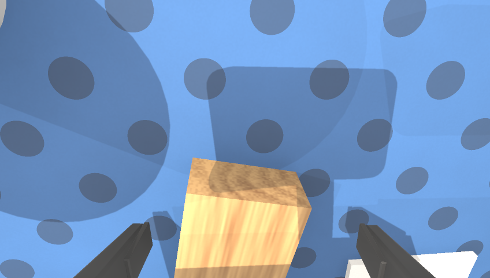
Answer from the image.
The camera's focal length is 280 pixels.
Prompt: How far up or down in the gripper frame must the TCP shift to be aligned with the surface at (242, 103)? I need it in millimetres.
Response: Up by 45 mm.

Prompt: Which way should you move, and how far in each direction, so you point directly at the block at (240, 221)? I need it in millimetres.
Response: Left by 4 mm, up by 10 mm.

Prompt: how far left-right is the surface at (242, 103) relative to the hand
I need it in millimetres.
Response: Left by 4 mm.

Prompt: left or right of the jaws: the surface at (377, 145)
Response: Right.

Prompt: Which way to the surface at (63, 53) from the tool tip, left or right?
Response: Left.

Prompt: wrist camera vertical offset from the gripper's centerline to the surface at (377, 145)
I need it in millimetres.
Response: Up by 27 mm.

